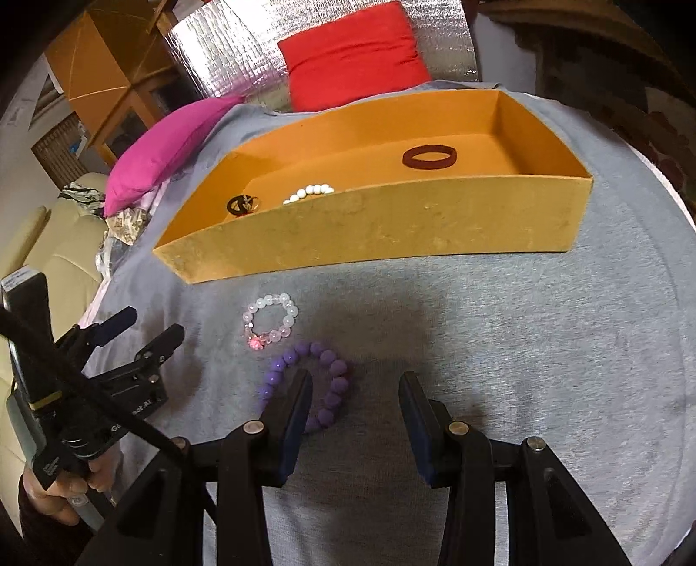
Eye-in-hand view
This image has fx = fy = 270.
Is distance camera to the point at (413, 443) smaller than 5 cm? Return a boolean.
False
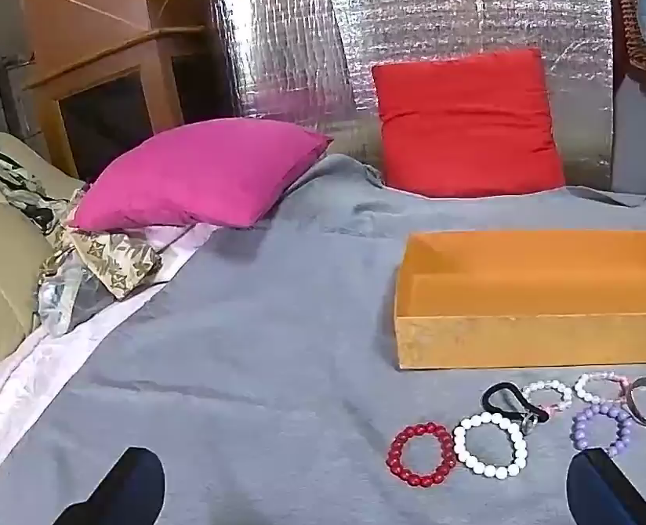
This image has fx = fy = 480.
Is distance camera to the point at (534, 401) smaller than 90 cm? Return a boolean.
True
